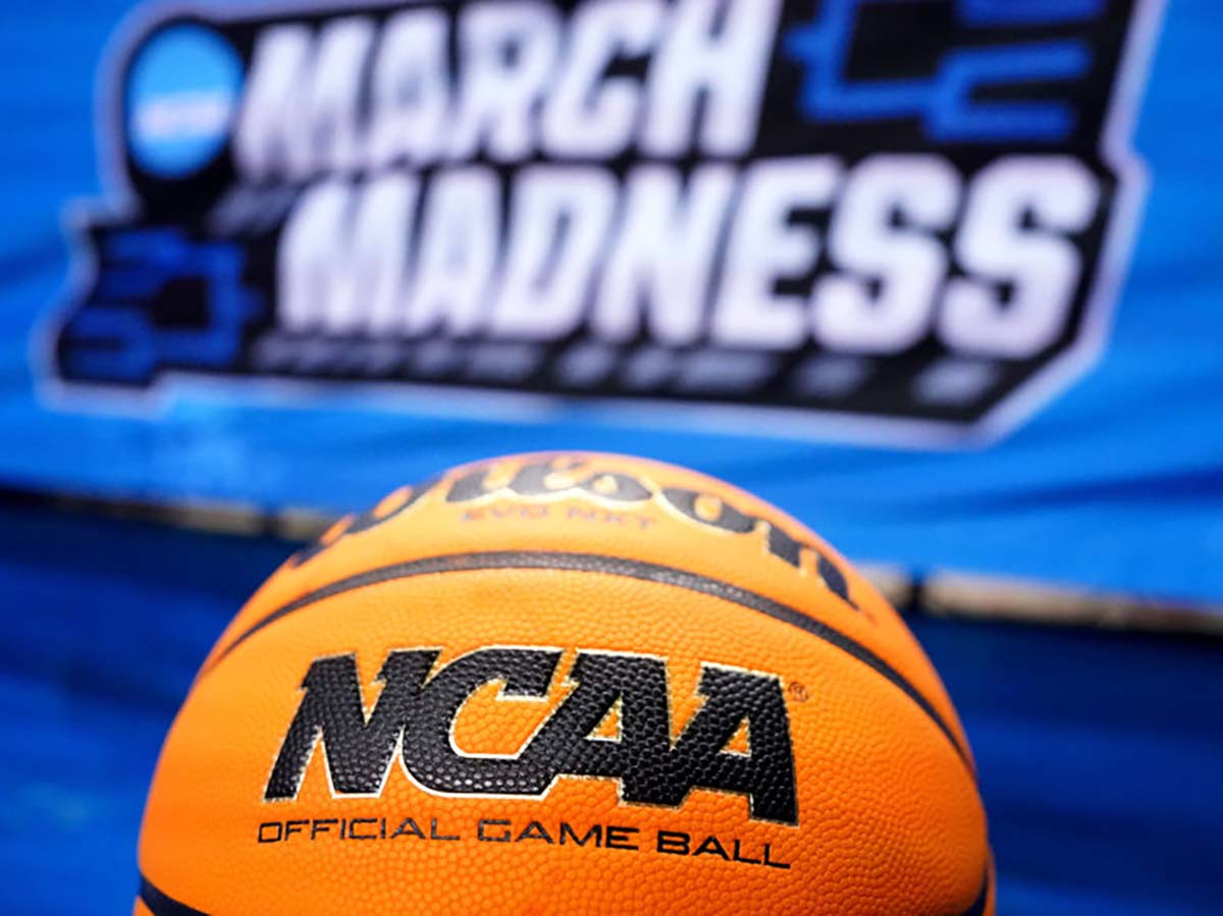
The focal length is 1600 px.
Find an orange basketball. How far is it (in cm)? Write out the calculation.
Position in the image: (564, 716)
Endpoints: (178, 716), (955, 716)
Apparent size = 955 - 178 = 777 px
Actual size: about 21.8 cm
Depth = focal length * actual size / apparent size = 1600 * 21.8 / 777 = 44.9 cm
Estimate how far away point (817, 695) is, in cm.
45.6
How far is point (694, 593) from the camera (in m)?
0.468
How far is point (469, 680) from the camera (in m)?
0.441
